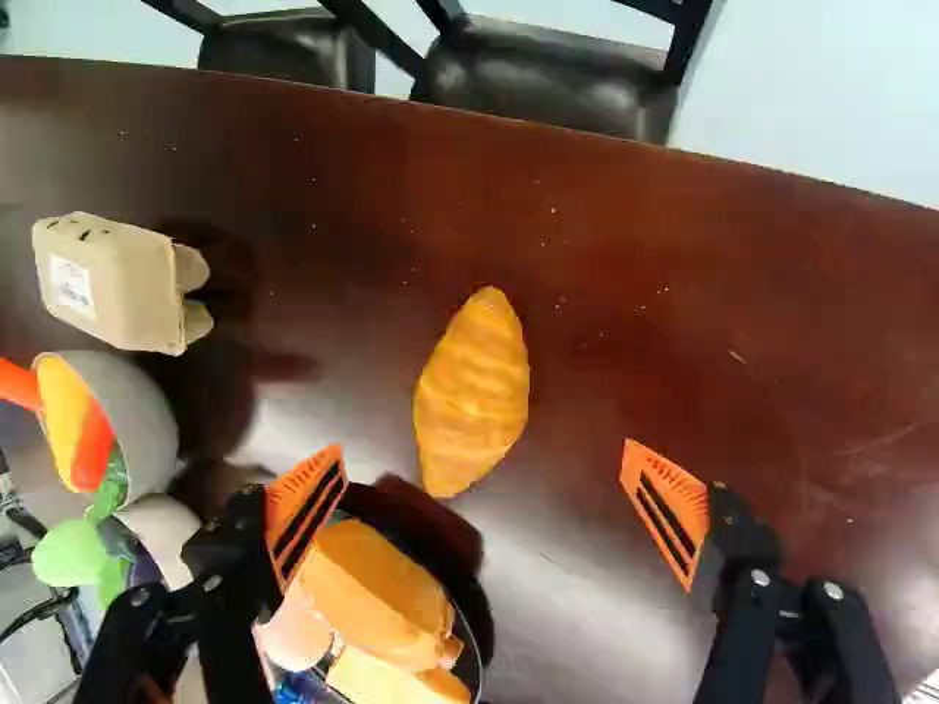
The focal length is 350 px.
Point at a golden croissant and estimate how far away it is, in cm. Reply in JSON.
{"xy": [471, 396], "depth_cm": 19.3}
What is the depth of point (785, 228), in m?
0.160
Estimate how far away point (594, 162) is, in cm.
18.0
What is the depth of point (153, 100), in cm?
27.4
